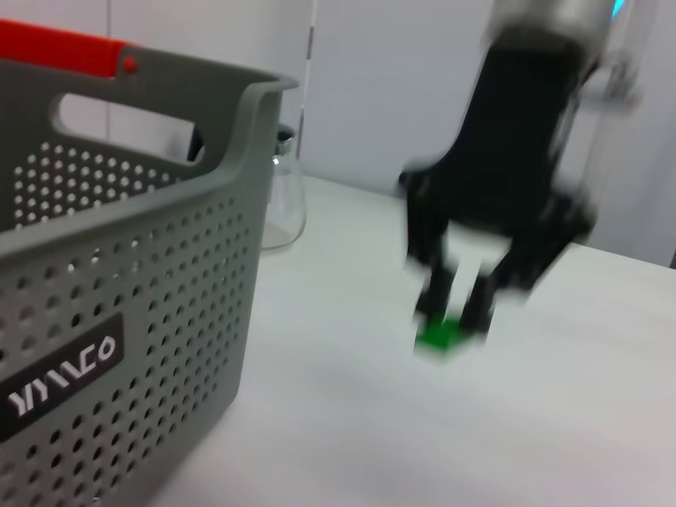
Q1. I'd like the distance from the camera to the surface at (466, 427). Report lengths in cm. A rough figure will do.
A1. 40 centimeters.

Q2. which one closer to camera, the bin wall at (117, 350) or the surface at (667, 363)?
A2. The bin wall at (117, 350).

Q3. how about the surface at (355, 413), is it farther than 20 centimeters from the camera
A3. Yes.

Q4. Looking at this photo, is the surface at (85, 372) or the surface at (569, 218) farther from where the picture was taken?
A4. The surface at (569, 218).

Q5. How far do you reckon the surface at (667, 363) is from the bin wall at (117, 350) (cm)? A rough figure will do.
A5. 45 centimeters.

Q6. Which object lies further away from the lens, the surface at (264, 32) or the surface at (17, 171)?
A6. The surface at (264, 32).

